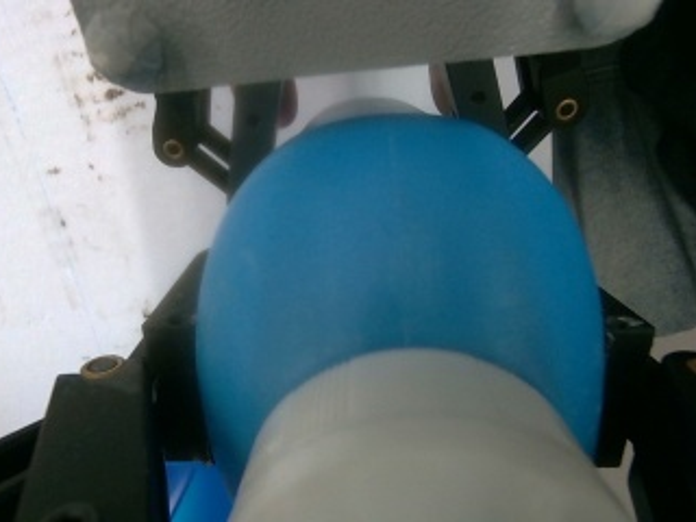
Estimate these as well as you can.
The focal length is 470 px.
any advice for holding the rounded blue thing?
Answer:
grip it evenly from both sides, since its curved surface could slip.
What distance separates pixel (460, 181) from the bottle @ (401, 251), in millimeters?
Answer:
Approximately 14 millimeters
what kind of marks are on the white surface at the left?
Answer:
it has small brown specks and smudges scattered on it.
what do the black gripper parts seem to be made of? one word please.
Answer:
plastic
